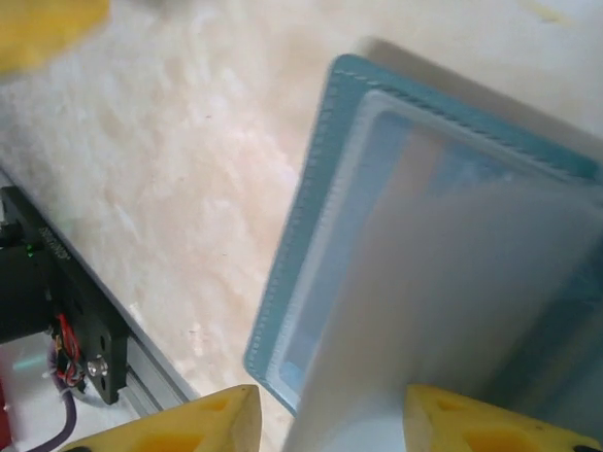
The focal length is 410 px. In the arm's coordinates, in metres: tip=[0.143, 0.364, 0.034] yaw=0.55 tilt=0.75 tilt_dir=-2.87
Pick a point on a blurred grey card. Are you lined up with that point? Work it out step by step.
Blurred grey card: at (443, 340)
Spot straight below the gripper: (361, 384)
Error right in the picture ≈ 0.018 m
Error up in the picture ≈ 0.016 m
Picture right, in the arm's axes = (cos(yaw), sin(yaw)) = (cos(0.55), sin(0.55)) = (0.853, 0.523)
Picture up, in the arm's axes = (-sin(yaw), cos(yaw)) = (-0.523, 0.853)
Move = error right * picture right + error up * picture up = 0.018 * (0.853, 0.523) + 0.016 * (-0.523, 0.853) = (0.007, 0.023) m
New position = tip + move = (0.143, 0.364) + (0.007, 0.023) = (0.150, 0.387) m
Length of the move = sqrt(0.007^2 + 0.023^2) = 0.024 m
Lined up (within 0.02 m)? 0.024 >= 0.02, so no
